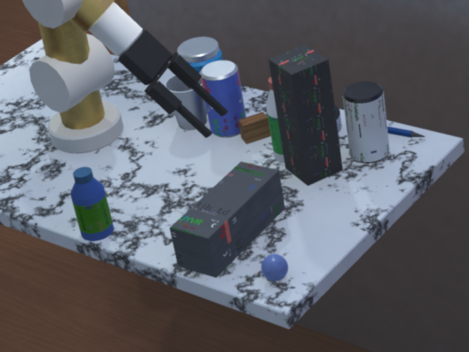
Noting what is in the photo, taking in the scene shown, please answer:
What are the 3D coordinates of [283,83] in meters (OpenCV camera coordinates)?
(0.078, -0.144, 2.066)

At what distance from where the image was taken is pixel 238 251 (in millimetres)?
2006

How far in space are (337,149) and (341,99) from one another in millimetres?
580

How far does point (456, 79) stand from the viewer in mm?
2488

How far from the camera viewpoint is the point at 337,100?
2711 millimetres

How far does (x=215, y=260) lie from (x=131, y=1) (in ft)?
3.718

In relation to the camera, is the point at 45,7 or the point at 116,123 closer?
the point at 45,7

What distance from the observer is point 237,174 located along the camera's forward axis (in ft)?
6.772

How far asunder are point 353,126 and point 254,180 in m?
0.206

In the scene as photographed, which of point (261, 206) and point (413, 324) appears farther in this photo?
point (413, 324)

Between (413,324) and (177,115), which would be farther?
(413,324)

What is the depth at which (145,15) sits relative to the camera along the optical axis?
2.942 m

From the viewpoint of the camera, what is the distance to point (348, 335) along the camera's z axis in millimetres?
3094

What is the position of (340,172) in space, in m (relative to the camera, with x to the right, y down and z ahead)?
(0.173, -0.005, 2.159)

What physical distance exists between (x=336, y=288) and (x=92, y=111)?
3.048ft

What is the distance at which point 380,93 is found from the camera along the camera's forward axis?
83.24 inches

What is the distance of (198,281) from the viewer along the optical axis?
1.970 m
